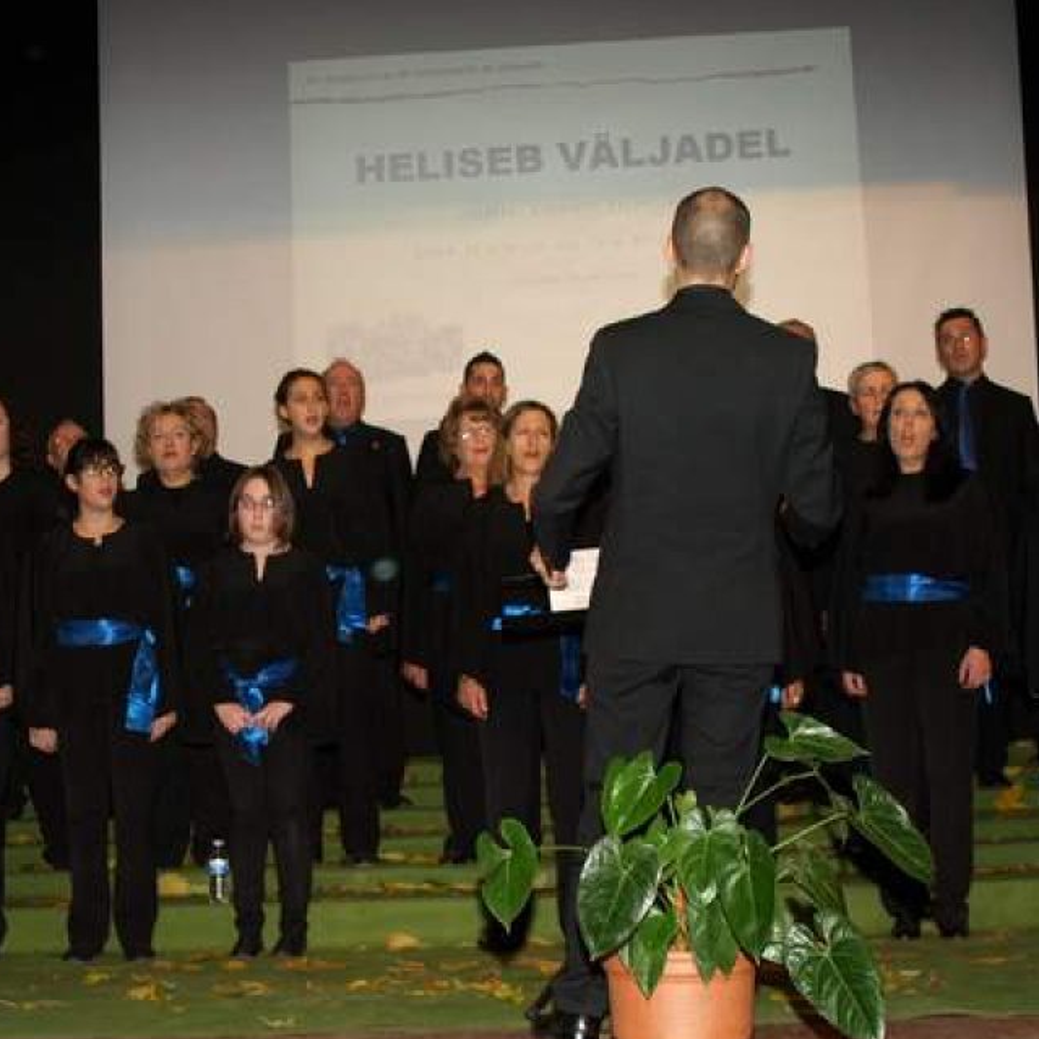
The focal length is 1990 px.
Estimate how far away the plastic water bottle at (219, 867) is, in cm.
655.9
